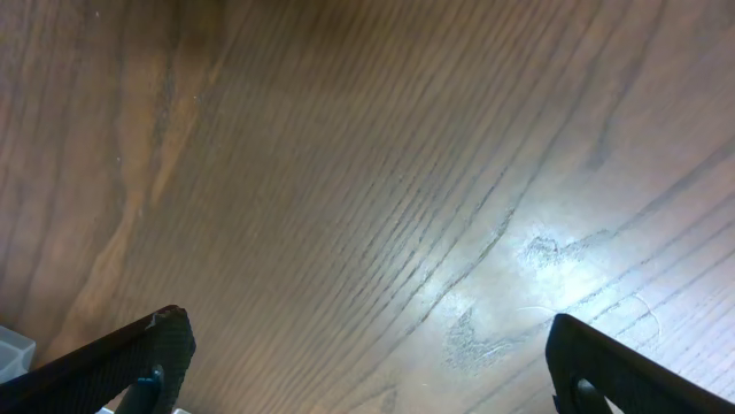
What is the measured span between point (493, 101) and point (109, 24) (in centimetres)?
18.5

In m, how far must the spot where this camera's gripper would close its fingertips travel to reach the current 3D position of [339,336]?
0.140

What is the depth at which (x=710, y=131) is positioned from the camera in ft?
0.561

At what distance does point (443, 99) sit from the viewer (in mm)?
175

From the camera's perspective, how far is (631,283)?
0.200m

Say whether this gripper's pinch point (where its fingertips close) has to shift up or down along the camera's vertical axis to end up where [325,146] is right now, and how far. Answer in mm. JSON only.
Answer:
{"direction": "up", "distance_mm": 64}

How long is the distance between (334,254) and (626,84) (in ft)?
0.535

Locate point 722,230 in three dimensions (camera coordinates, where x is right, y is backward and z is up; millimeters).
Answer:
(181, -186, -13)

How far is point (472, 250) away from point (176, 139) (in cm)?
16.6

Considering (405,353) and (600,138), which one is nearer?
(600,138)

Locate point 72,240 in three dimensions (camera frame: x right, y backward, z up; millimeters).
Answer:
(-172, -218, -21)

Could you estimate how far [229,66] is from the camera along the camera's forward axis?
0.582 feet

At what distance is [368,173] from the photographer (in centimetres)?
19.0

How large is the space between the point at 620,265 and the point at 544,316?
0.048m

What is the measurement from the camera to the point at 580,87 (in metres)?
0.169

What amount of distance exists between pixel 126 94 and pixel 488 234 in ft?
0.651

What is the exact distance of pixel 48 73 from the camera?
185mm

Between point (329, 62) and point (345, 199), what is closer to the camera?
point (329, 62)

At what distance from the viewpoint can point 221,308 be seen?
226 millimetres

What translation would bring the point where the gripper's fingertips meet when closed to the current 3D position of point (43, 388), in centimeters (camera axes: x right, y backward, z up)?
(-5.1, 3.6, 0.6)

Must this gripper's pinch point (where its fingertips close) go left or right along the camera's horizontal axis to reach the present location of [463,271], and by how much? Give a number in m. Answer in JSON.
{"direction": "right", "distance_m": 0.055}

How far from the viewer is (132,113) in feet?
0.620

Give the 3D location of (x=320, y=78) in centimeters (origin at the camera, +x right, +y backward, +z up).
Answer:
(-2.0, -17.6, 6.0)

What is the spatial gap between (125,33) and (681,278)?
308mm
